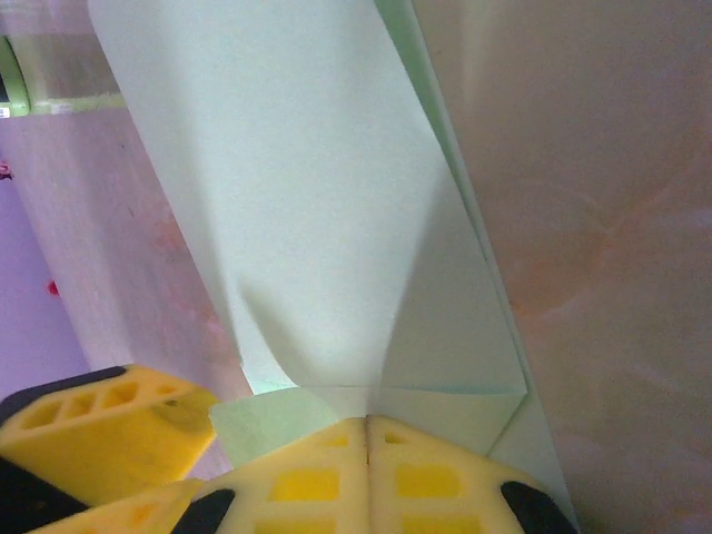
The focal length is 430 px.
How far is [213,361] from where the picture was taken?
0.538ft

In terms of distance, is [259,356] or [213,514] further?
[259,356]

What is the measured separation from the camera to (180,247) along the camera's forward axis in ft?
0.496

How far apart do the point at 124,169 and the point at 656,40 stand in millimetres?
180

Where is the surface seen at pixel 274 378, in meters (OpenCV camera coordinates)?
(-0.025, 0.032, 0.126)

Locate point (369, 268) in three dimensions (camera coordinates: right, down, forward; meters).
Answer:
(0.002, 0.000, 0.079)

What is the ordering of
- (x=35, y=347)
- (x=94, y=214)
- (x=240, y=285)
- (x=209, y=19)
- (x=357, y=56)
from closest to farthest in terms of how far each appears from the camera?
1. (x=357, y=56)
2. (x=209, y=19)
3. (x=240, y=285)
4. (x=94, y=214)
5. (x=35, y=347)

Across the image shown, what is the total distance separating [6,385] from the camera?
1.881ft

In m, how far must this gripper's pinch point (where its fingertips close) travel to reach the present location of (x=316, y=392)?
0.021

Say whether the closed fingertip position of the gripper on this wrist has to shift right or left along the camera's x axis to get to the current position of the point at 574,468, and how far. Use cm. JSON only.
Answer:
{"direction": "right", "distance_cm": 2.8}

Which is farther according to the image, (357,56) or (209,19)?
(209,19)

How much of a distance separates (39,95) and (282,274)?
245 millimetres

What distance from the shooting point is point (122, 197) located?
0.609 feet

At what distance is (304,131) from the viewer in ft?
0.262

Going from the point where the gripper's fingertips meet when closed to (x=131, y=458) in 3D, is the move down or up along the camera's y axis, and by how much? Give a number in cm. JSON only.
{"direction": "down", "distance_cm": 2.4}

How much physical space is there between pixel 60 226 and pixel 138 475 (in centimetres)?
29.2

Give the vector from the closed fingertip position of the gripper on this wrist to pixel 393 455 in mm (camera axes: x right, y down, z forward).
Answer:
(4, -5, -20)

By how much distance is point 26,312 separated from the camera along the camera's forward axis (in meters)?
0.594

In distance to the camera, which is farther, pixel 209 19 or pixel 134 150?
pixel 134 150

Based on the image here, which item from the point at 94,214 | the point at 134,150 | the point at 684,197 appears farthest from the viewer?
the point at 94,214

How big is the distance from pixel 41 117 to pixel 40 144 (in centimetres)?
4.4

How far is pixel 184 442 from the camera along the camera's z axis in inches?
5.44

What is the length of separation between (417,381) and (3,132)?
0.547m

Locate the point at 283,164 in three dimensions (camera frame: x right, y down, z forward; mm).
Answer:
(-15, -21, 88)

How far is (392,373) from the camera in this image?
0.274 ft

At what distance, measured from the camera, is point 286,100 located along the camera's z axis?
81mm

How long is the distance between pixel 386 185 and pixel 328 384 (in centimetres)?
5.5
